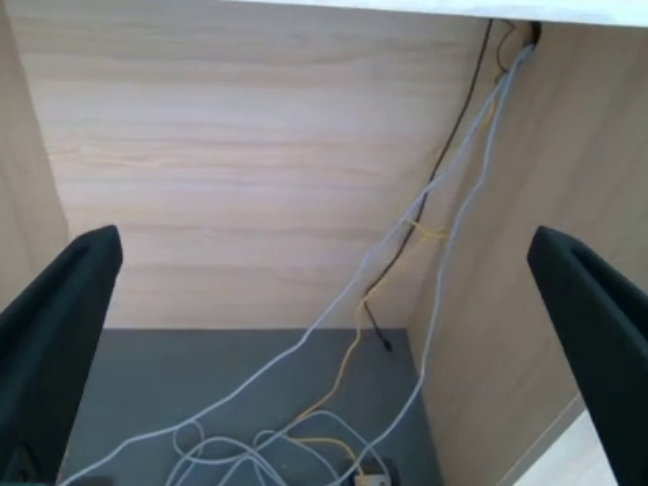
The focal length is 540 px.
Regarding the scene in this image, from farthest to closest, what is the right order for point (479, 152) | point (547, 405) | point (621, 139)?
point (479, 152) > point (547, 405) > point (621, 139)

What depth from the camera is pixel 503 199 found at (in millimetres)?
838

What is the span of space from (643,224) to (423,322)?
24.68 inches

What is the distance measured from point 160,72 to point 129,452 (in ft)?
2.303

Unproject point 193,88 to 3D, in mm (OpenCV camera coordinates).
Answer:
(-201, -235, 820)

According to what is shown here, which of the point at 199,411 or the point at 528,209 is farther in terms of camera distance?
the point at 199,411

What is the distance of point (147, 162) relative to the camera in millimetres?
900

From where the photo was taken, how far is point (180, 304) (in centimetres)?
115.2

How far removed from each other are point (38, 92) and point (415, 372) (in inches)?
35.93

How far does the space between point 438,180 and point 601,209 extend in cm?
36.2

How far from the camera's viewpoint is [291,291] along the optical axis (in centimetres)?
115.7

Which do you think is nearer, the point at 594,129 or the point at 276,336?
the point at 594,129

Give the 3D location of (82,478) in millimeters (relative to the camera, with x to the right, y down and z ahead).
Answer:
(-451, 440, 954)

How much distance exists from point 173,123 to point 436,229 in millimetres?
528

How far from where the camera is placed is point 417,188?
99.8 centimetres

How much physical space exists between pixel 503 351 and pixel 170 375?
669mm

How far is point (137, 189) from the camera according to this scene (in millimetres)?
935

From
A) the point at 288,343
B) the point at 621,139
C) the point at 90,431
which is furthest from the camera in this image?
the point at 288,343

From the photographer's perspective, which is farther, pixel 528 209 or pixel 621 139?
pixel 528 209

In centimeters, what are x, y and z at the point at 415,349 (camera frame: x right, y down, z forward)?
(20.0, 24.0, 120.4)

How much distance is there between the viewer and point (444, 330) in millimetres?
1045

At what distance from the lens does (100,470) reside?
969mm

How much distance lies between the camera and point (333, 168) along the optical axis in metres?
0.950
